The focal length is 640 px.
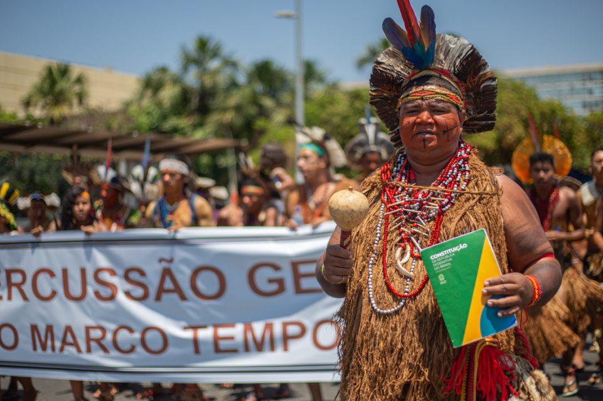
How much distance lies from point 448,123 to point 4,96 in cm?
4219

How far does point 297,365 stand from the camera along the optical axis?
4.96m

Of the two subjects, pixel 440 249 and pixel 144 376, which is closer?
pixel 440 249

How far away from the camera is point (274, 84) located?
36.8 metres

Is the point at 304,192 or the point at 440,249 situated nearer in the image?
the point at 440,249

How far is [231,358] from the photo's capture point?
16.4 ft

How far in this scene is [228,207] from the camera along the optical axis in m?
8.24

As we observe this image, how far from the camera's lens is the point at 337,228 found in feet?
8.96

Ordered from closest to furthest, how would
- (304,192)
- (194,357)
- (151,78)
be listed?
(194,357) → (304,192) → (151,78)

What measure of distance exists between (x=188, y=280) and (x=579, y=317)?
136 inches

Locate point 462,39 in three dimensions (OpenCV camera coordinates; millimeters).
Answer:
(672, -671, 2651)

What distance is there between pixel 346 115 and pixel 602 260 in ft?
75.1

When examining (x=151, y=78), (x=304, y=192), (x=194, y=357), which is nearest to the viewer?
(x=194, y=357)

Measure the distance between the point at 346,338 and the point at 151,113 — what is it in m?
31.8

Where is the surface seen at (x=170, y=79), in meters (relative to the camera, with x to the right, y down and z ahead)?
(-7.26, -6.76, 35.49)

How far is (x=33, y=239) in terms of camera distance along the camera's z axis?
538 centimetres

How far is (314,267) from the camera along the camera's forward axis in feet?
16.3

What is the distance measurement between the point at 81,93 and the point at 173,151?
2287 cm

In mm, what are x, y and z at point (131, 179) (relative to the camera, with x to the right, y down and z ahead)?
(-3048, -377, 11449)

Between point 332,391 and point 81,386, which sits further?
point 332,391

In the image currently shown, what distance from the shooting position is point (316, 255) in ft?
16.4

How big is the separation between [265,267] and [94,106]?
4071 cm

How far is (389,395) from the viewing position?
2419 mm
